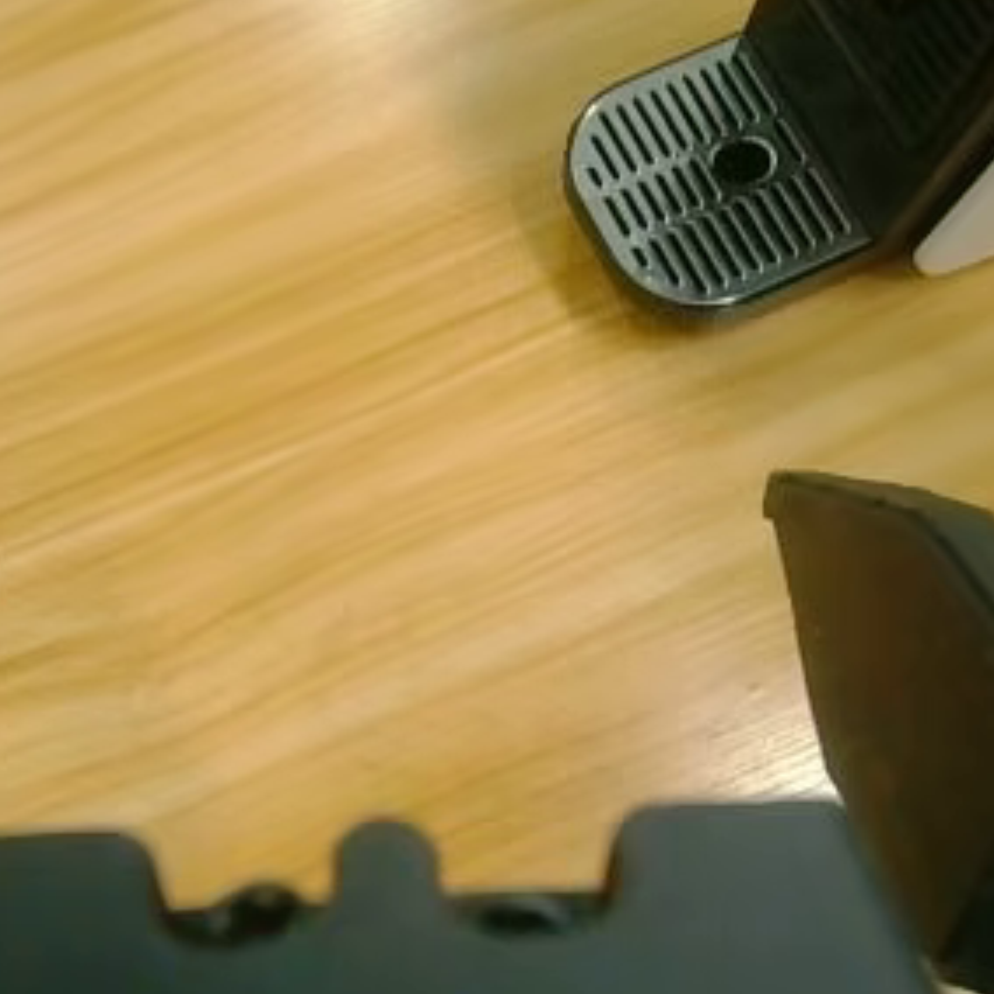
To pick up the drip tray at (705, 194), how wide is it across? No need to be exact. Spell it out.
Seventy-three millimetres.
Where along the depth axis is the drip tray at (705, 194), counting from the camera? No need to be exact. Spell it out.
Three hundred twenty-five millimetres.
